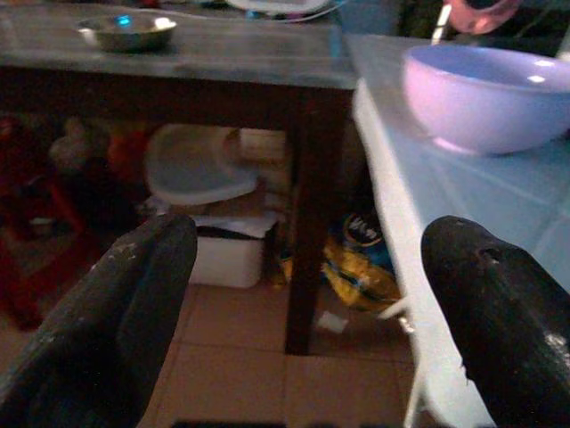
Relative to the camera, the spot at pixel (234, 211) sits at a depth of 955 mm.
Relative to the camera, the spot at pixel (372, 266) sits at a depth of 895 mm.
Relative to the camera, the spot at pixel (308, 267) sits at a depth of 738 mm.
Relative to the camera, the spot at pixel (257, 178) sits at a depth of 1036 mm.
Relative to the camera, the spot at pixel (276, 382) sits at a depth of 876 mm.
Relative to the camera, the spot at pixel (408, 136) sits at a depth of 306 mm.
